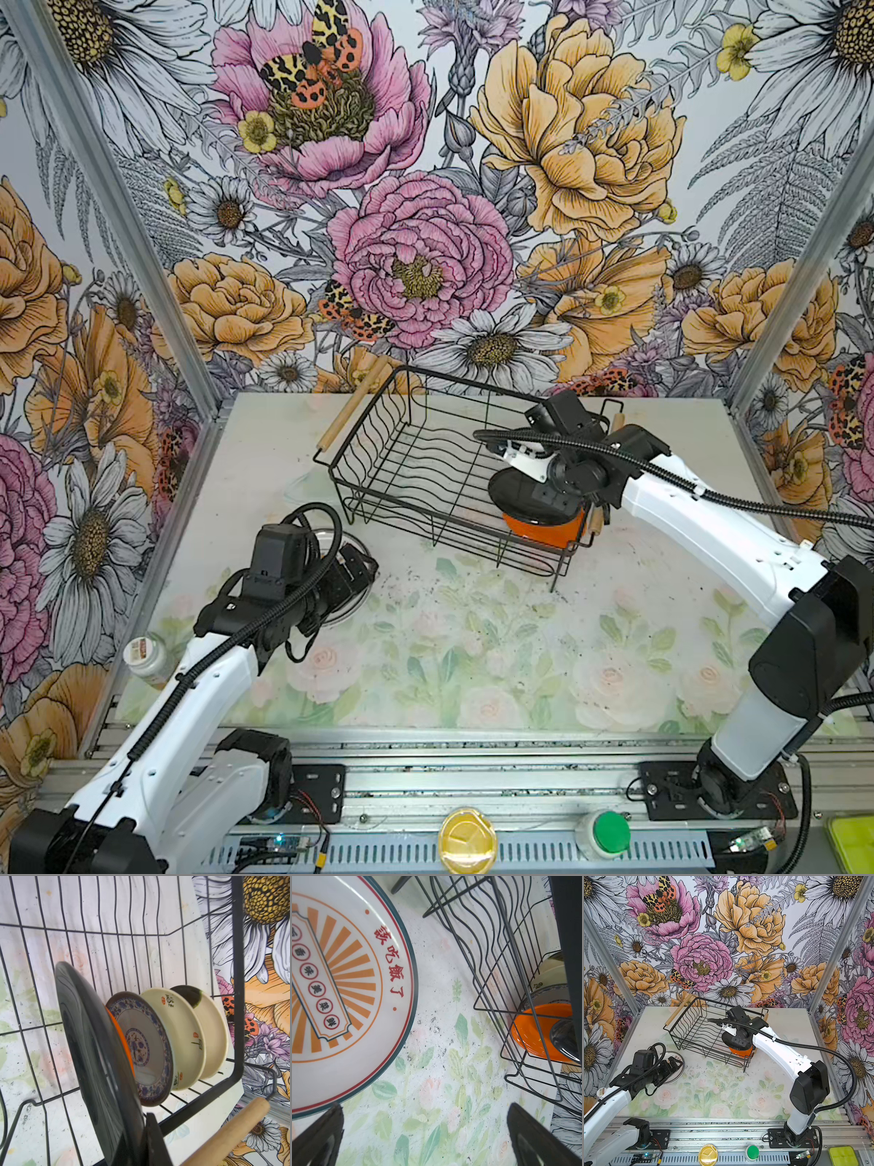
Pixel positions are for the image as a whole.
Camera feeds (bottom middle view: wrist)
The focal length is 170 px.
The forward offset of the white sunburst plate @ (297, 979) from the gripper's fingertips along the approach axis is 5.9 centimeters.
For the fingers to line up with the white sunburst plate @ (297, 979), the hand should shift 9.1 centimeters left.
